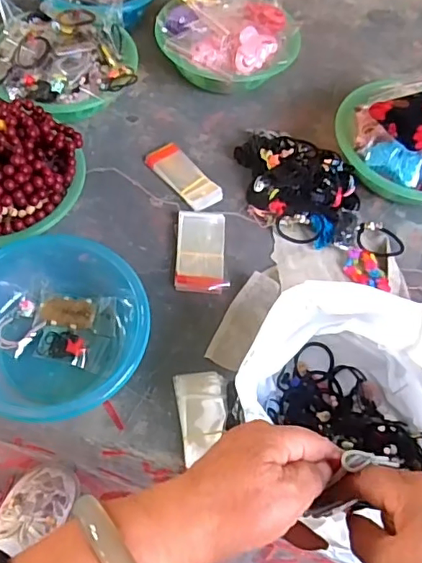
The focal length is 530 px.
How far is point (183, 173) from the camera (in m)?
0.80
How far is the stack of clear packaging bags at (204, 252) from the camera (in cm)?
73.4
